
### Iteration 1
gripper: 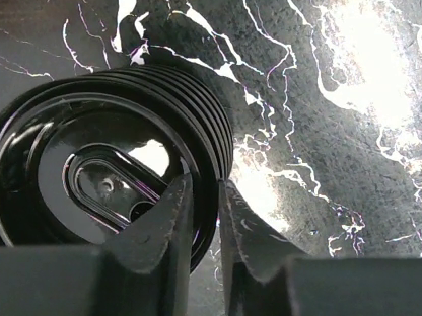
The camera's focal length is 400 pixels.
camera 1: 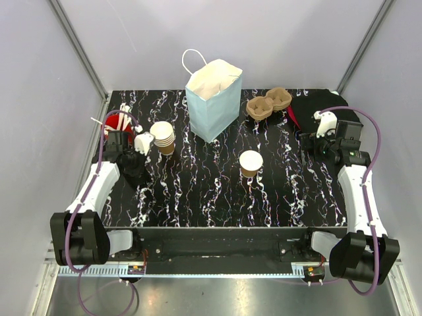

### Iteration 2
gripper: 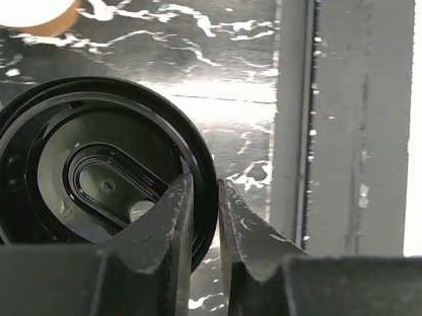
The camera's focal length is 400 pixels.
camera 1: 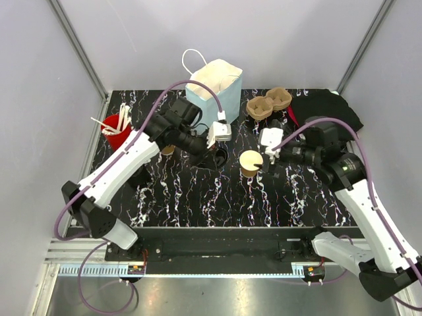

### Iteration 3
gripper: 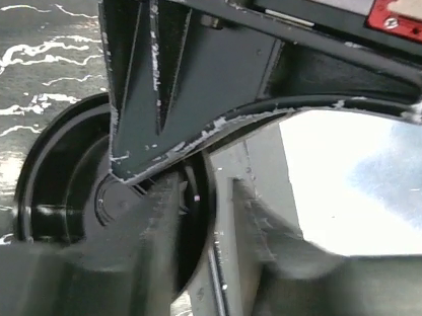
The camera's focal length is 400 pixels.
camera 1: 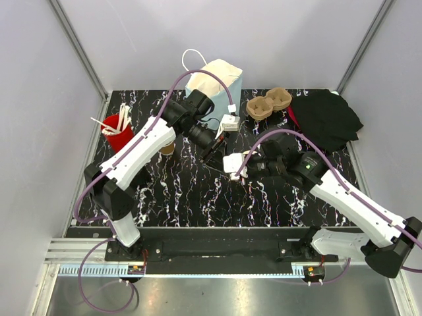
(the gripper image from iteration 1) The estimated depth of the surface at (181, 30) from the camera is 210 millimeters.
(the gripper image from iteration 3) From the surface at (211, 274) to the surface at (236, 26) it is 380 millimeters.
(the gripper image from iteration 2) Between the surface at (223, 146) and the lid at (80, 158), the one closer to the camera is the lid at (80, 158).
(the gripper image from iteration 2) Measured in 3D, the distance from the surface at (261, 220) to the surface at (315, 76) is 350 millimeters.
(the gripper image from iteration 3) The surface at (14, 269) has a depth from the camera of 34 millimeters.
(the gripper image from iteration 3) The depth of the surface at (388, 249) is 570 millimeters.
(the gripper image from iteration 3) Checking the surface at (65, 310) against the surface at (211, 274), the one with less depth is the surface at (65, 310).
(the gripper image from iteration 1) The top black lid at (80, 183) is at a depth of 160 millimeters.
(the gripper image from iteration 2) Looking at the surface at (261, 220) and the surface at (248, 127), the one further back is the surface at (248, 127).
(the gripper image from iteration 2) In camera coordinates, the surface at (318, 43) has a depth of 417 millimeters.
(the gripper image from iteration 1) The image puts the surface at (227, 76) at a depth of 217 millimeters.
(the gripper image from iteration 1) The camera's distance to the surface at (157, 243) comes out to 84 millimeters.
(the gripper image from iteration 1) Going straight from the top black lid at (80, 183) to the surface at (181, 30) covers 101 millimeters.
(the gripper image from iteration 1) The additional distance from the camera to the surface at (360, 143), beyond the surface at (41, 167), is 65 millimeters.
